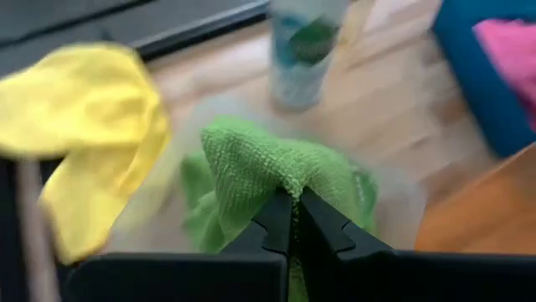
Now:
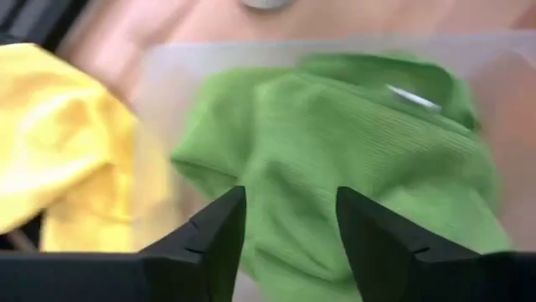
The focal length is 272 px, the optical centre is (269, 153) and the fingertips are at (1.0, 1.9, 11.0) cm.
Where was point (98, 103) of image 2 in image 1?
[153, 107]
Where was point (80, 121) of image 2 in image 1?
[133, 110]
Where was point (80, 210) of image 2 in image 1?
[90, 168]
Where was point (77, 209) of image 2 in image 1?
[88, 166]
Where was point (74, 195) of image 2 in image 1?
[94, 155]
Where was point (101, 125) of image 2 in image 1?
[146, 121]
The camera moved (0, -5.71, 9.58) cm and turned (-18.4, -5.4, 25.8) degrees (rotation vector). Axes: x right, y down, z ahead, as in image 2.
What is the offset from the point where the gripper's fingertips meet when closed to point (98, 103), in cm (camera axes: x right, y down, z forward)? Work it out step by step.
Same point in image 1: (153, 107)
Lens distortion: small
Without the rotation = (153, 107) rotated by (18.4, 5.4, -25.8) degrees = (146, 70)
Disparity in x = 146 - 98 = 48 px
Pixels from centre = 146 - 269 = -123 px
Depth = (focal length * move right - pixels from centre * move ahead) / disparity = (272 * 0 - (-123) * 9.58) / 48 = (0 - (-1178.34)) / 48 = 1178.34 / 48 = 24.5 cm
Right of the camera: about -15.5 cm
Down from the camera: about -4.6 cm
Offset = (right, down, depth) - fingertips = (-15.5, -4.6, 24.5) - (1.0, 1.9, 11.0) = (-16.5, -6.5, 13.5) cm
Would the fingertips close on that exact spot? no
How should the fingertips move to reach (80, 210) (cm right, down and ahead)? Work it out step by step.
Same point in image 1: (90, 168)
Lens distortion: small
Without the rotation = (90, 168) rotated by (18.4, 5.4, -25.8) degrees = (129, 151)
Disparity in y = 151 - 210 = -59 px
Pixels from centre = 151 - 153 = -2 px
Depth = (focal length * move down - pixels from centre * move ahead) / disparity = (272 * (-5.71) - (-2) * 9.58) / (-59) = (-1553.12 - (-19.16)) / (-59) = -1533.96 / (-59) = 26.0 cm
Right of the camera: about -18.3 cm
Down from the camera: about 5.6 cm
Offset = (right, down, depth) - fingertips = (-18.3, 5.6, 26.0) - (1.0, 1.9, 11.0) = (-19.3, 3.7, 15.0) cm
Would the fingertips close on that exact spot? no
